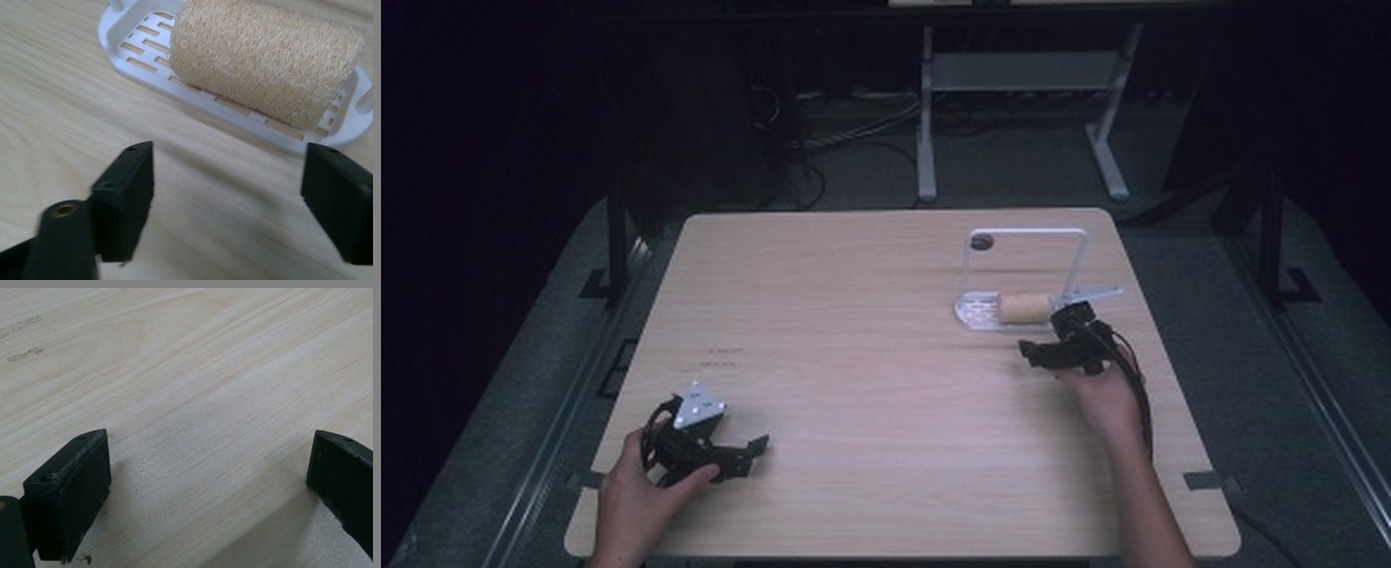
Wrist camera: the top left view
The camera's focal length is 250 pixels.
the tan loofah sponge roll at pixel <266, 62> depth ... 4.2 inches
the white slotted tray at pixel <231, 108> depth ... 5.7 inches
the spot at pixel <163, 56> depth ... 6.5 inches
